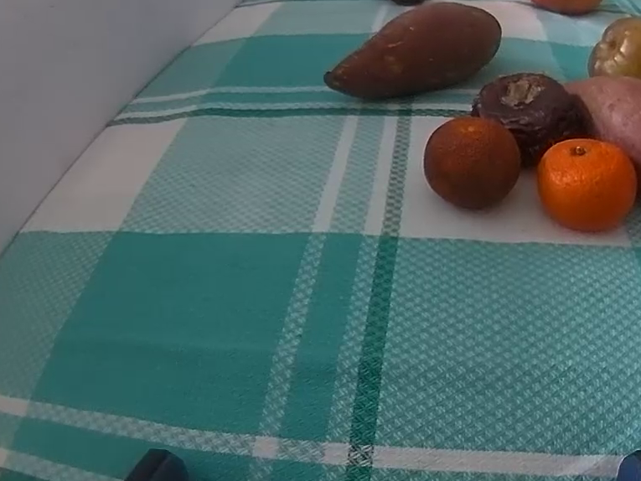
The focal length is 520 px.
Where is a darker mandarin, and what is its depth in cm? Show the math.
Location: (472, 162)
Edge pixels: (429, 138), (513, 186)
Apparent size = √((513 - 429)² + (186 - 138)²) = 97 px
True size ≈ 3.1 cm
Depth = focal length · true size / apparent size = 520 · 3.1 / 97 = 16.6 cm
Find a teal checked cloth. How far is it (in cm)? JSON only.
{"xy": [321, 300], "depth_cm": 14.5}
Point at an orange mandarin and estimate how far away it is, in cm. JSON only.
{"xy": [587, 184], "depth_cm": 15.0}
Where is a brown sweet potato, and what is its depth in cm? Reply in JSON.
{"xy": [416, 50], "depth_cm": 20.3}
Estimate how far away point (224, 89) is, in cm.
23.2
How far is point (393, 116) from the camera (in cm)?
20.9
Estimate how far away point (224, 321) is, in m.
0.140
